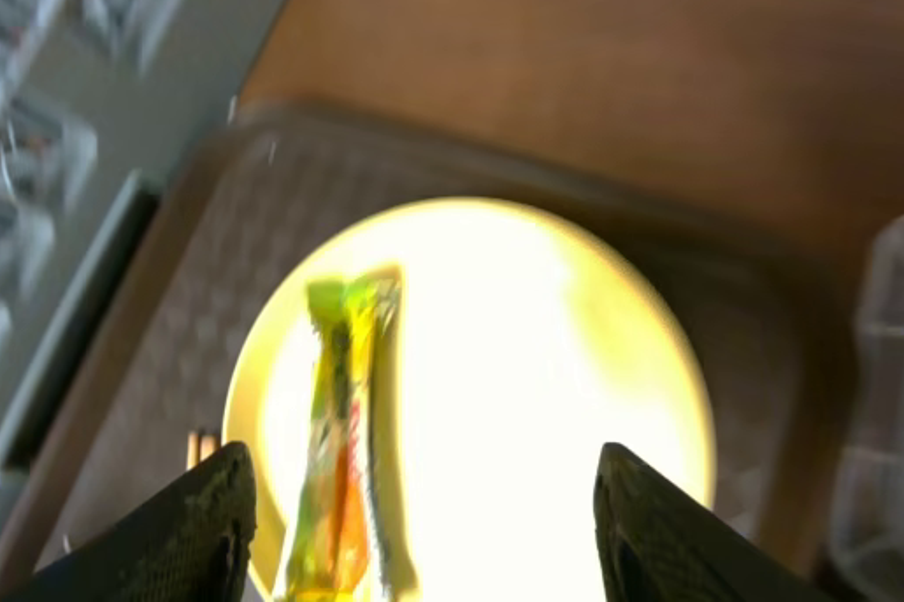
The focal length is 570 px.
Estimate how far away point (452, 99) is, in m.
0.27
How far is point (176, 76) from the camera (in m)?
0.27
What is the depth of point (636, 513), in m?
0.08
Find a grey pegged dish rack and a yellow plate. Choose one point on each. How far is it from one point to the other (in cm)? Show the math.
Grey pegged dish rack: at (50, 76), depth ≈ 21.5 cm
Yellow plate: at (541, 367), depth ≈ 22.5 cm
Gap in the image plane ≈ 22.0 cm
Depth gap = 22.5 - 21.5 = 1.0 cm
Total distance = sqrt(gap in the image plane^2 + depth gap^2) = sqrt(22.0^2 + 1.0^2) = 22.0 cm
